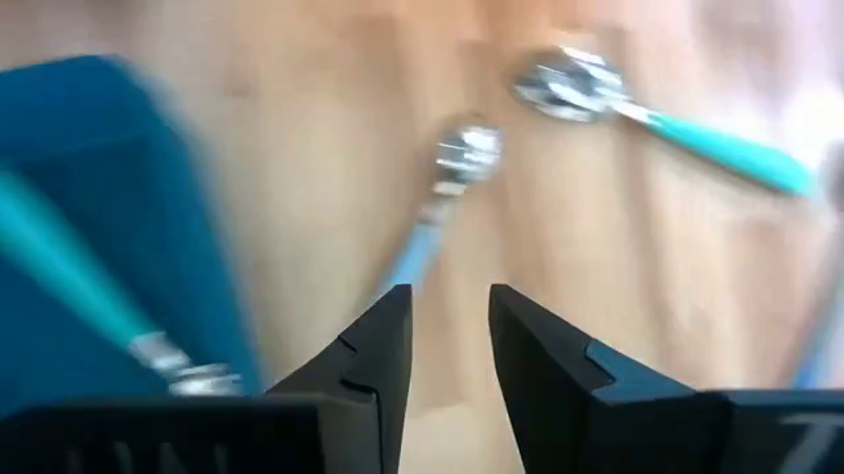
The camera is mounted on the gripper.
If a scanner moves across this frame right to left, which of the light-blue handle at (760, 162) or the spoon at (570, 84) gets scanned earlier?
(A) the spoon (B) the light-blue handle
B
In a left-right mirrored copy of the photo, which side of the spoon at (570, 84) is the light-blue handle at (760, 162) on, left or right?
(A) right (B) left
B
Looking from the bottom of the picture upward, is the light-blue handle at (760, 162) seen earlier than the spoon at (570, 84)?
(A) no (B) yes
B
